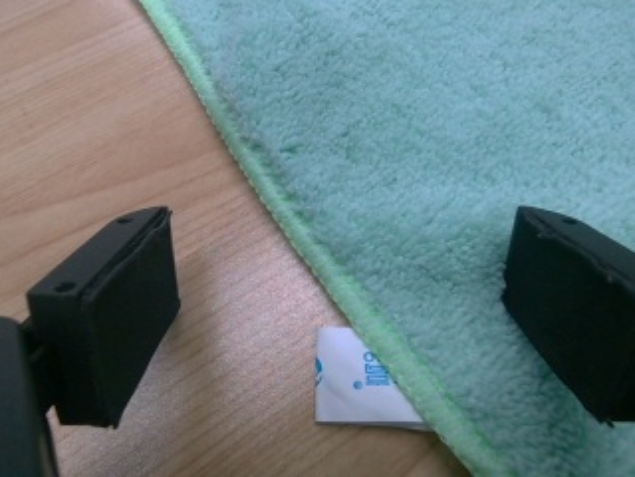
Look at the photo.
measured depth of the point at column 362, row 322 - 89 mm
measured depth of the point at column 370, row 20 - 124 mm
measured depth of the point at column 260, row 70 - 114 mm
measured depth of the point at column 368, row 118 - 107 mm
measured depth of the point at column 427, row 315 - 89 mm
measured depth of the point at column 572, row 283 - 72 mm
